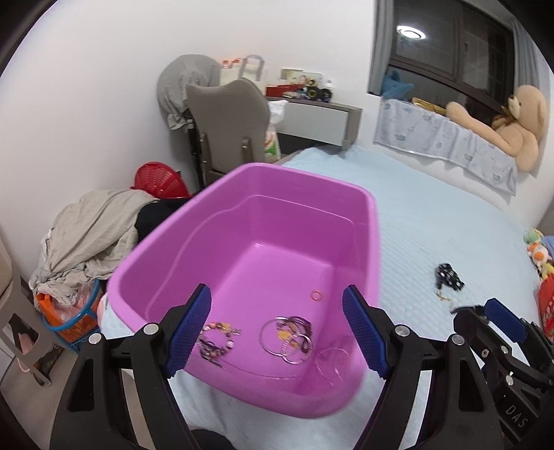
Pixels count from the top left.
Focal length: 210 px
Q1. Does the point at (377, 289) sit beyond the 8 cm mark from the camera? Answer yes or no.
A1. yes

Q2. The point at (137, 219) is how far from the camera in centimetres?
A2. 68.0 cm

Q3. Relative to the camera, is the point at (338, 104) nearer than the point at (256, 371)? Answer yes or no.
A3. no

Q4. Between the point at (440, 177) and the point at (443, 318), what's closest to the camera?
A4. the point at (443, 318)

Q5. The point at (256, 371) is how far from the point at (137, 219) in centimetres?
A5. 69.5 cm

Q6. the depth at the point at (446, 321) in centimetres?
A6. 33.2 cm

